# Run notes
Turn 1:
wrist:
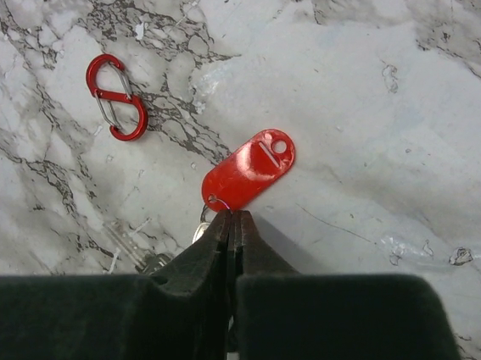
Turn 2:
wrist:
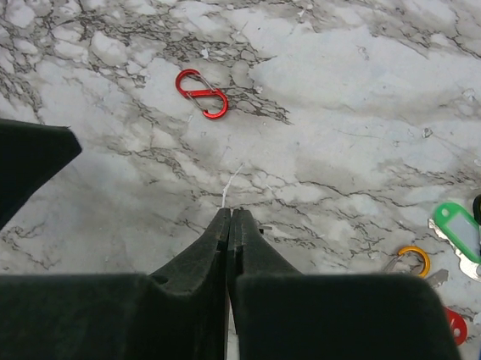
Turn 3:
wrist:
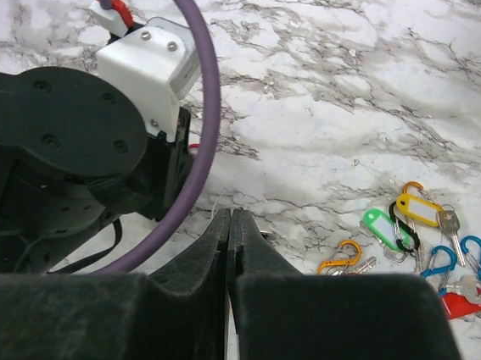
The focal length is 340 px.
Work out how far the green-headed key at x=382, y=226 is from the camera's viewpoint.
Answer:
The green-headed key at x=382, y=226 sits about 32.1 cm away.
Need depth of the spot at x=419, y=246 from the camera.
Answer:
Depth: 31.0 cm.
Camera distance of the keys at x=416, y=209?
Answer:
Around 31.5 cm.
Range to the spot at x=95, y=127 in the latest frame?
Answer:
Roughly 14.0 cm.
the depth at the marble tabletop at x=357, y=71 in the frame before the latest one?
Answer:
Maybe 25.8 cm.
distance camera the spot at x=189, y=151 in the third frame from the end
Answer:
16.5 cm, roughly.
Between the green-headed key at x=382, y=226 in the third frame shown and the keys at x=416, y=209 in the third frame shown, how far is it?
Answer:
I'd say 3.6 cm.
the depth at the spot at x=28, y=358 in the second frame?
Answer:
It's about 3.0 cm away.
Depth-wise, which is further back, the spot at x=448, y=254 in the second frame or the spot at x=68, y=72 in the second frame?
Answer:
Looks like the spot at x=68, y=72 in the second frame.
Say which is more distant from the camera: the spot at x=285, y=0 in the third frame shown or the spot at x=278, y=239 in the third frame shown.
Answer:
The farther one is the spot at x=285, y=0 in the third frame shown.
